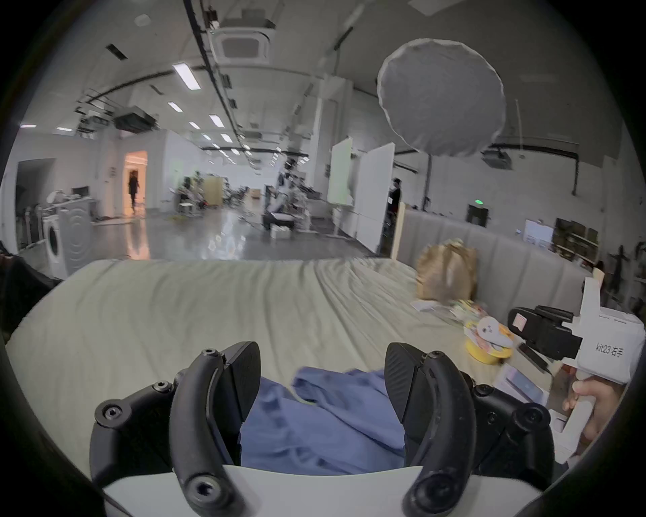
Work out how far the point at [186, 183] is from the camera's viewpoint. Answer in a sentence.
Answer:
From the lens, the point at [186, 183] is about 186.5 in away.
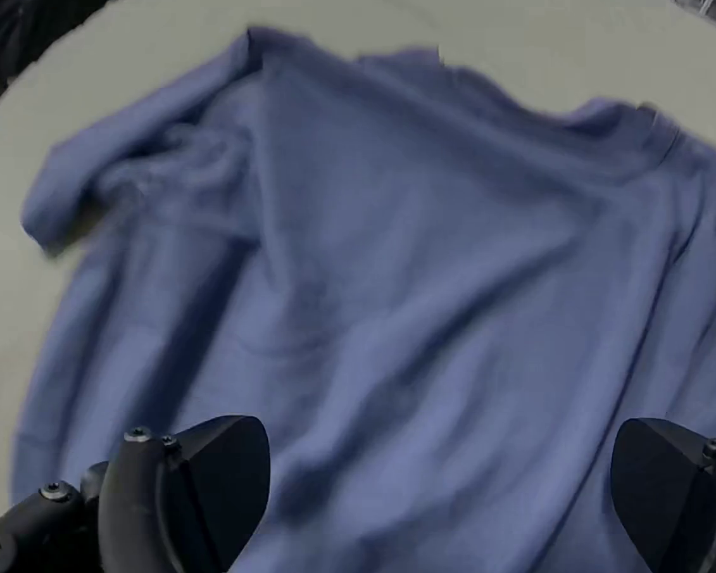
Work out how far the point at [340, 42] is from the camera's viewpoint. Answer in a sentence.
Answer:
From the lens, the point at [340, 42] is about 9.9 in away.
